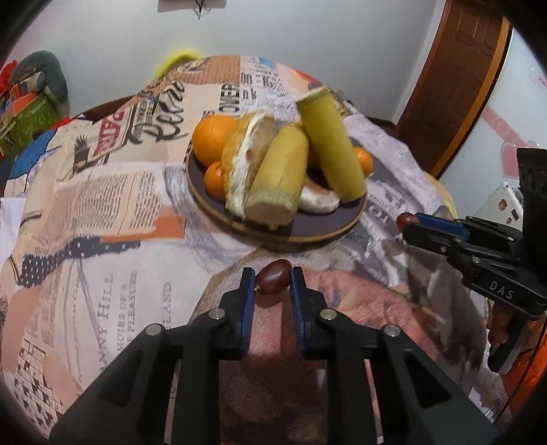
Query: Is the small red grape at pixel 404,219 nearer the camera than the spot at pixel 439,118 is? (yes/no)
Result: Yes.
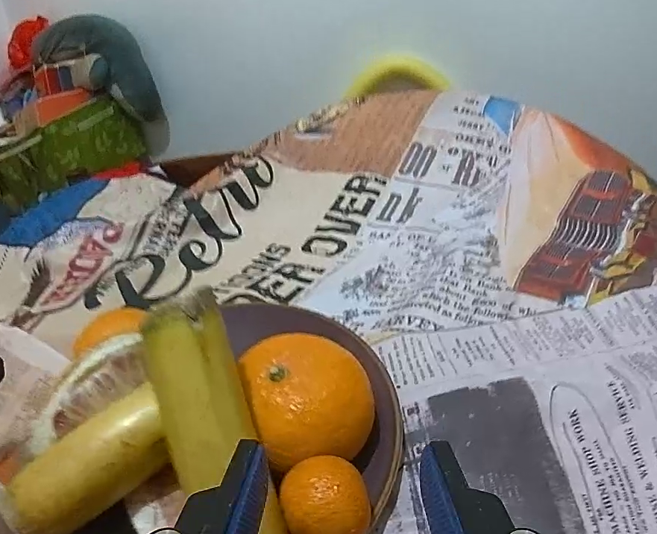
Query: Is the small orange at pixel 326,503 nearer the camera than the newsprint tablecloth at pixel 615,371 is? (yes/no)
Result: Yes.
